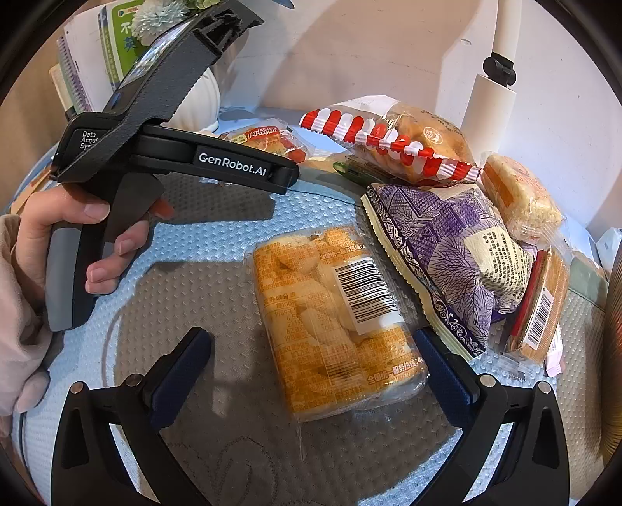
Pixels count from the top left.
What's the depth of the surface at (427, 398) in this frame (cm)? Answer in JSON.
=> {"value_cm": 8.9}
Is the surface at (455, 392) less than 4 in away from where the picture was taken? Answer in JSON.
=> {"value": true}
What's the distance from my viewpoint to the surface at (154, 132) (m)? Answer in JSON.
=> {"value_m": 0.077}
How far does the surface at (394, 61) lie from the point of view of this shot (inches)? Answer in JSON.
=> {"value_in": 8.1}
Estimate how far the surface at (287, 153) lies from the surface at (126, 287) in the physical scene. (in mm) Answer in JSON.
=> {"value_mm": 157}
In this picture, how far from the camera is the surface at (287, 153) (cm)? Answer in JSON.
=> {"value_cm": 18.0}
